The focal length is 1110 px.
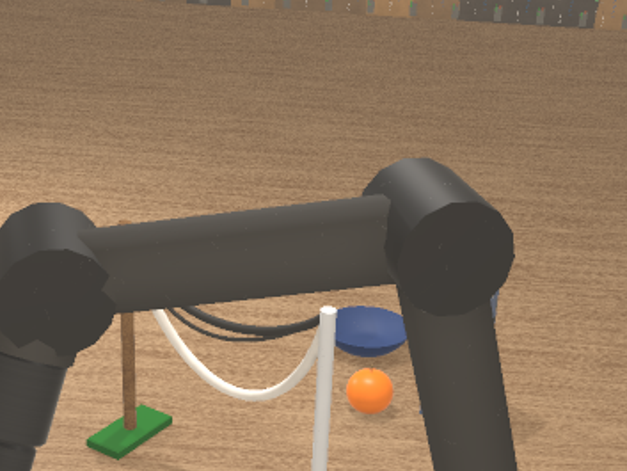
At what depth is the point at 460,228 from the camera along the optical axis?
86.5 centimetres

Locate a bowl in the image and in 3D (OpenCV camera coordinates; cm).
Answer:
(368, 331), at (9.0, 15.7, 181.4)

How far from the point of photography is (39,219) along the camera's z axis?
3.133 ft

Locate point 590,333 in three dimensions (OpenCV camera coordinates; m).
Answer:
(0.466, 0.165, 1.862)

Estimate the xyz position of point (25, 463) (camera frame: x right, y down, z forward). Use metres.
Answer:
(-0.243, 0.192, 0.934)

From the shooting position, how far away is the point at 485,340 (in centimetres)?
93.9

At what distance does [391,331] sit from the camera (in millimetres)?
1801

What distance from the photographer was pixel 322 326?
4.125ft

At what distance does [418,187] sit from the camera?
0.895 metres

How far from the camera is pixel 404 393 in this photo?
5.404 feet

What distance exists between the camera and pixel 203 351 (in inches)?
68.55
